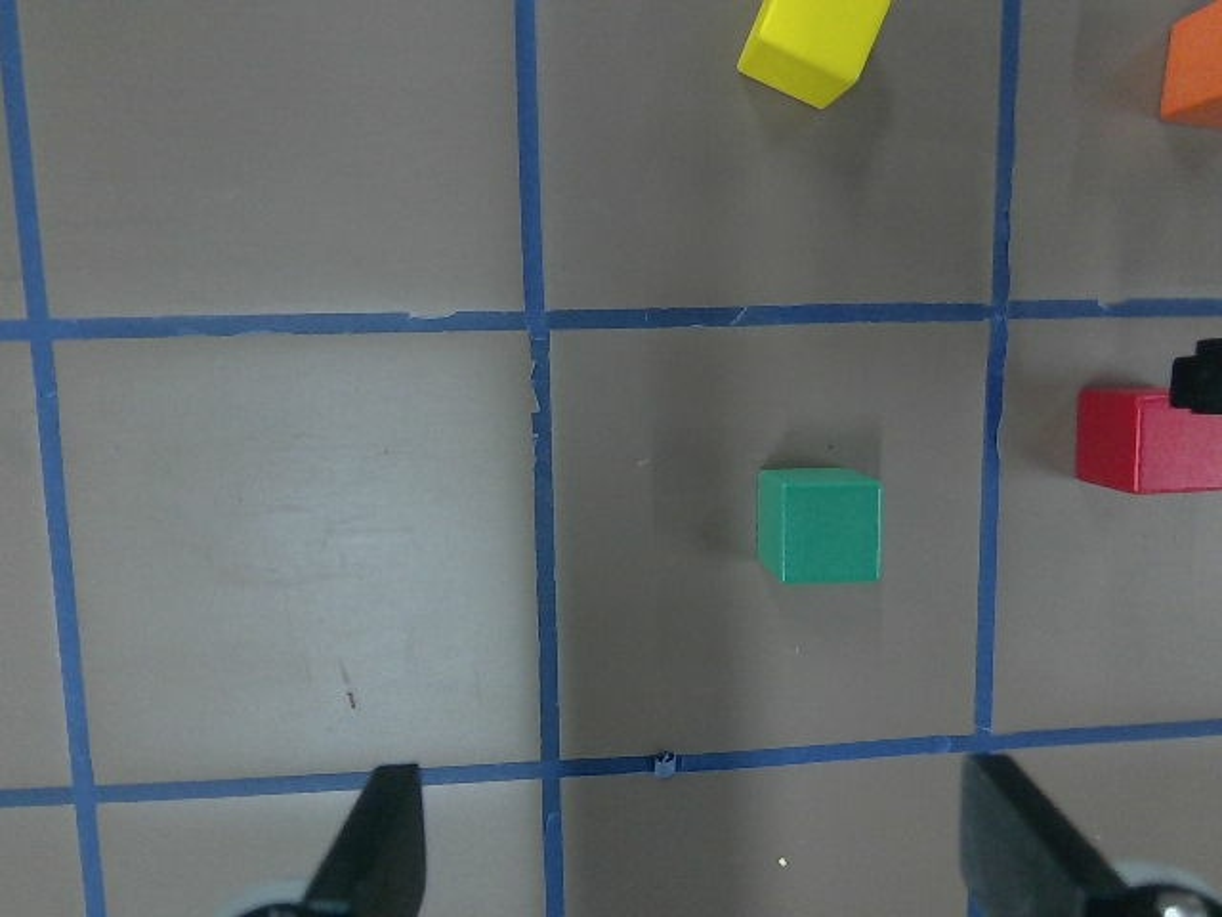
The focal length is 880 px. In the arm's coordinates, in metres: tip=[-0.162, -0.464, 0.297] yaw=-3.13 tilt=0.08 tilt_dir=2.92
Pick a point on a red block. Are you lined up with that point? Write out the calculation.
Red block: pixel (1138, 444)
Spot straight below the gripper: (594, 500)
Error right in the image: about 0.263 m
Error up in the image: about 0.030 m
Image right, in the arm's axes = (cos(yaw), sin(yaw)) = (cos(-3.13), sin(-3.13)) = (-1.000, -0.012)
Image up, in the arm's axes = (-sin(yaw), cos(yaw)) = (0.012, -1.000)
Move = error right * image right + error up * image up = 0.263 * (-1.000, -0.012) + 0.030 * (0.012, -1.000) = (-0.263, -0.033) m
Target = tip + move = (-0.162, -0.464) + (-0.263, -0.033) = (-0.425, -0.497) m
Length of the move = sqrt((-0.263)^2 + (-0.033)^2) = 0.265 m
Lined up (within 0.02 m)? 0.265 >= 0.02, so no
